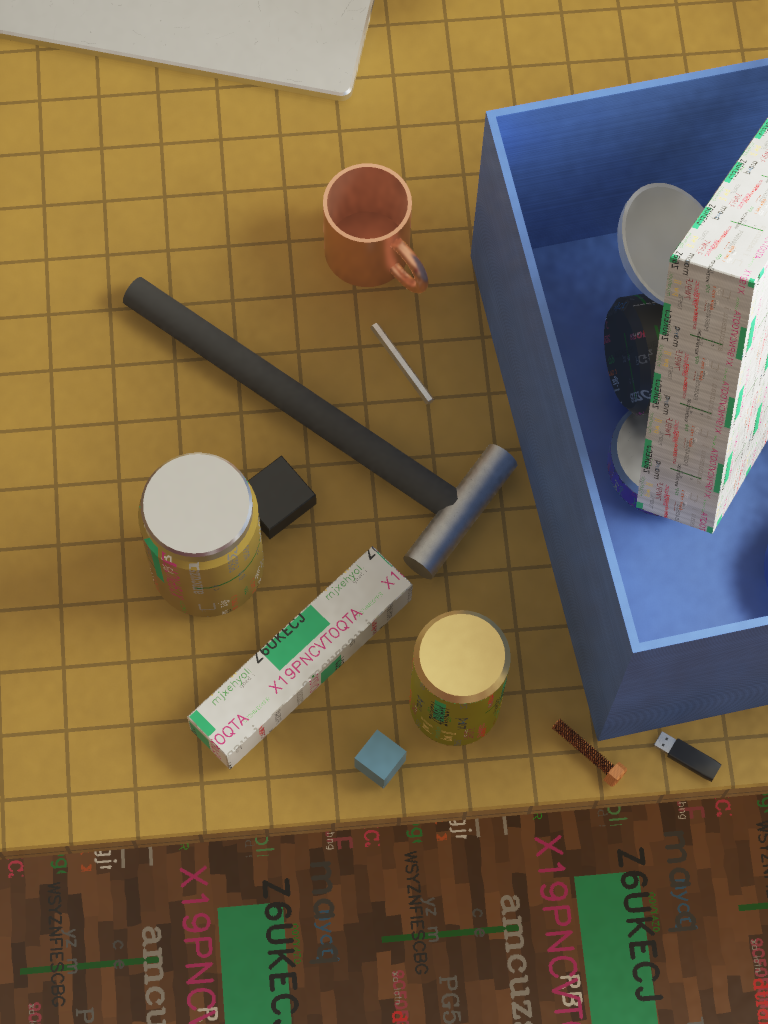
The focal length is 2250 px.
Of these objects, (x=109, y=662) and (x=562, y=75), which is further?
(x=562, y=75)

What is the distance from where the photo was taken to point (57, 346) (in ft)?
5.68

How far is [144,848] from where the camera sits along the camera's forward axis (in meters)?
2.38

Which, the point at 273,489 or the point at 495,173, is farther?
the point at 273,489

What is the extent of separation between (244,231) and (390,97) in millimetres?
167

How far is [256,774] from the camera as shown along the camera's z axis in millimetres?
1616

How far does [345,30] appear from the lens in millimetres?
1819

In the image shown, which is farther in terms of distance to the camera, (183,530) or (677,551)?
(677,551)

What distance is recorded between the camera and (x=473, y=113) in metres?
1.81

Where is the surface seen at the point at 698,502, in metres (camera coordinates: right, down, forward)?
(0.201, -0.006, 1.442)

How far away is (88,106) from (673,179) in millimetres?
473

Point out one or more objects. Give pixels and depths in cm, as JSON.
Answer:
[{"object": "hammer", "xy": [339, 430], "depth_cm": 168.3}]

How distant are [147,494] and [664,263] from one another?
41.2cm

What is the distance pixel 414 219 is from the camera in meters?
1.77

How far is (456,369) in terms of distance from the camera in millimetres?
1729

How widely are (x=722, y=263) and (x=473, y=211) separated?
47.7cm

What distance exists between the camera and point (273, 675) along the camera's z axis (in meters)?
1.60

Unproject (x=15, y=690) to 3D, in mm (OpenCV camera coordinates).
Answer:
(-268, 130, 1636)
